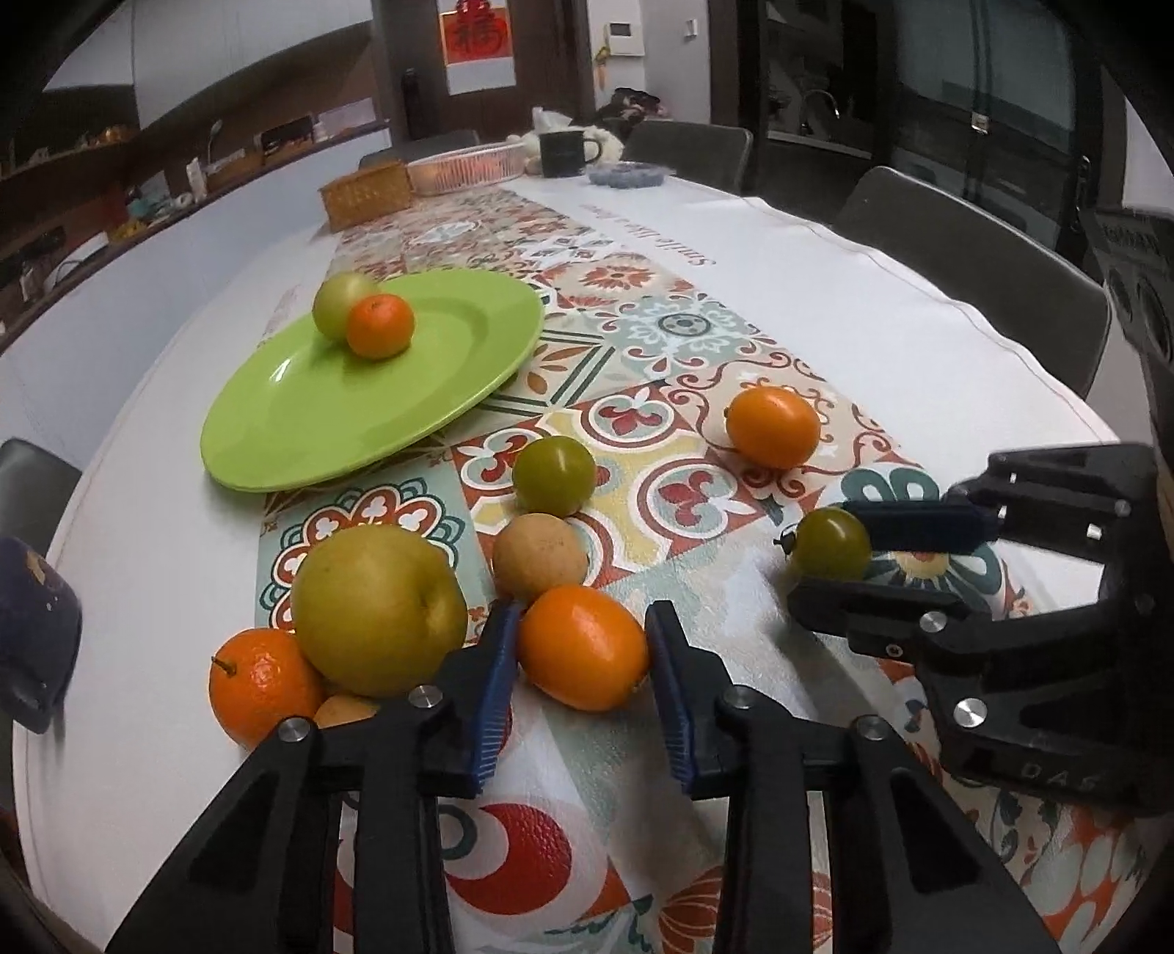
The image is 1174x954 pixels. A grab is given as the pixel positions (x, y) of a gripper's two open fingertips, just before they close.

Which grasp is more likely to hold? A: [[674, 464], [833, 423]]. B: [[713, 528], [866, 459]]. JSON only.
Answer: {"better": "A", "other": "slips"}

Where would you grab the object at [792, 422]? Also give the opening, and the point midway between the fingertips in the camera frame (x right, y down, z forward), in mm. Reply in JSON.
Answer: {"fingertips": [[699, 452], [830, 445]], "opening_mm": 60, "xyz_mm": [76, -20, 171]}

